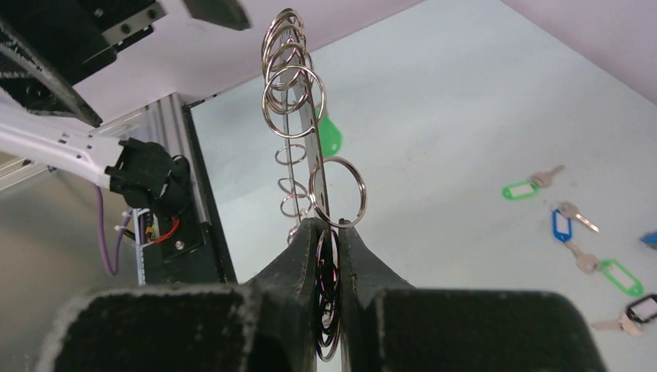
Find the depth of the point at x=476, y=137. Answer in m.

It's 0.55 meters away.

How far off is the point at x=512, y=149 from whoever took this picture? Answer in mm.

The camera is 523 millimeters from the point at x=512, y=149.

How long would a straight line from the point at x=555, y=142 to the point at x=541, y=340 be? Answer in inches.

roughly 23 inches

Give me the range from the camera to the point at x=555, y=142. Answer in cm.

It's 51 centimeters away.

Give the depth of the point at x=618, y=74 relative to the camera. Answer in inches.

Looks like 22 inches.

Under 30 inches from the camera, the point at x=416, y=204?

yes

